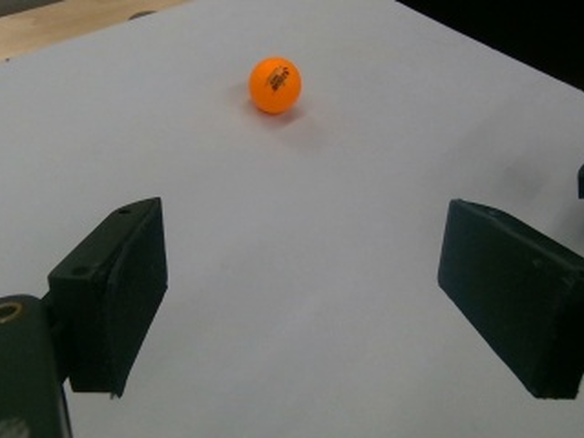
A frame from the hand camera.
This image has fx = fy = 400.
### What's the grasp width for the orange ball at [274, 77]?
~3.9 cm

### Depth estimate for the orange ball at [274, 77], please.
~28.4 cm

